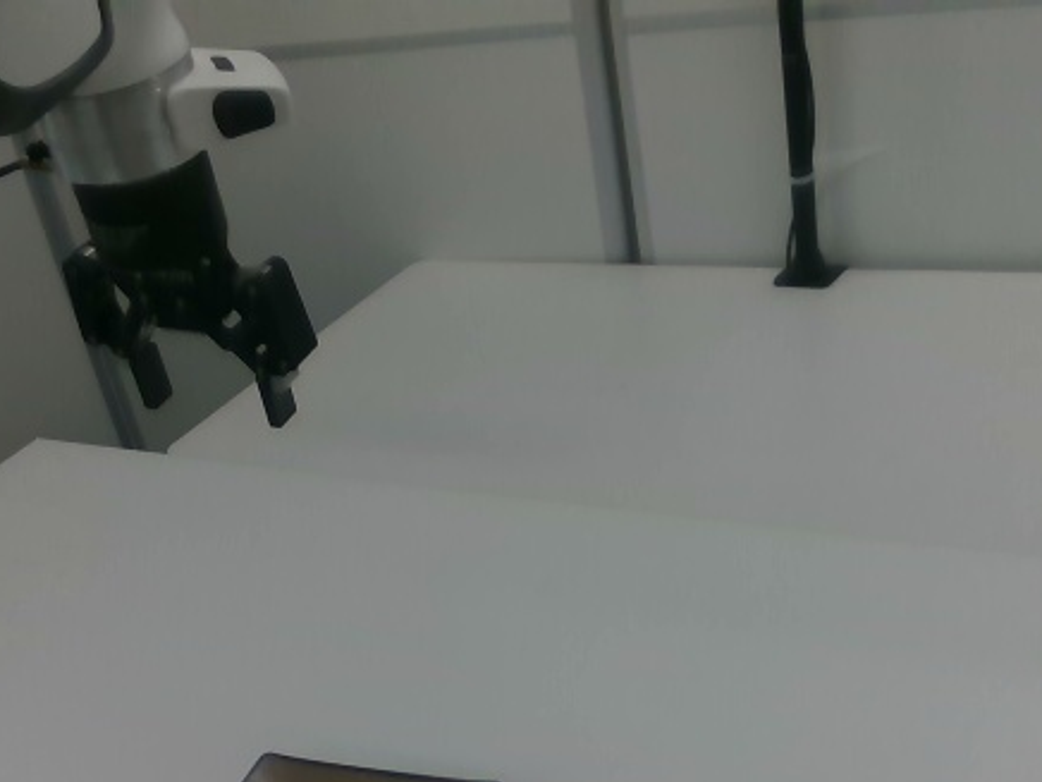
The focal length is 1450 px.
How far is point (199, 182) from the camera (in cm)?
78.2
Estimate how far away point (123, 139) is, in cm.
73.8
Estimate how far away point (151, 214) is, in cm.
77.2
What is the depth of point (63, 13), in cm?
65.6
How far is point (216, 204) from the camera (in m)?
0.801
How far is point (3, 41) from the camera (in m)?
0.636
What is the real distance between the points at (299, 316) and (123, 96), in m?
0.156
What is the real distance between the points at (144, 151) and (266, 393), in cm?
16.0
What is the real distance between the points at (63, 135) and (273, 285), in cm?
13.3
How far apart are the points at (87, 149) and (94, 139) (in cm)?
0.8
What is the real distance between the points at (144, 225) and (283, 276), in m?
0.080
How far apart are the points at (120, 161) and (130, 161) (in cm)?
0.5
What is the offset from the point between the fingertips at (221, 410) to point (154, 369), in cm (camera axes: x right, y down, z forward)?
-4.2, -2.6, 0.4
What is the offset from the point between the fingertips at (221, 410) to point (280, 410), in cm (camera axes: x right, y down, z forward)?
4.2, 0.4, -3.2
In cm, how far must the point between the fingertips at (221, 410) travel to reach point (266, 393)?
5.5
